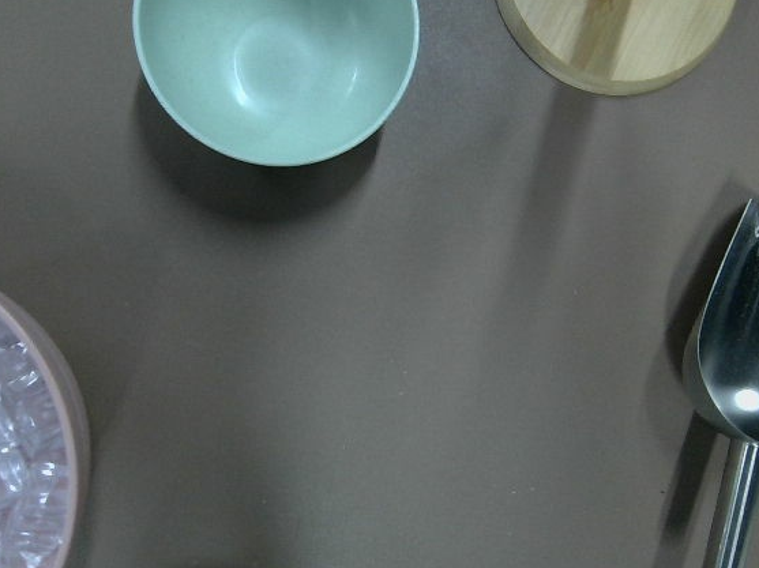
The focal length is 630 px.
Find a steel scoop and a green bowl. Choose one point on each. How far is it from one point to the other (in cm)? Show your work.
Steel scoop: at (755, 356), depth ≈ 35.5 cm
Green bowl: at (275, 55), depth ≈ 34.5 cm
Difference across the image ≈ 31.6 cm
Depth difference = 35.5 - 34.5 = 1.0 cm
Straight-line distance = √(difference across the image² + depth difference²) = √(31.6² + 1.0²) = 31.6 cm
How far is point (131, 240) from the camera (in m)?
0.345
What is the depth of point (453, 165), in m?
0.363
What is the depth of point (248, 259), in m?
0.351
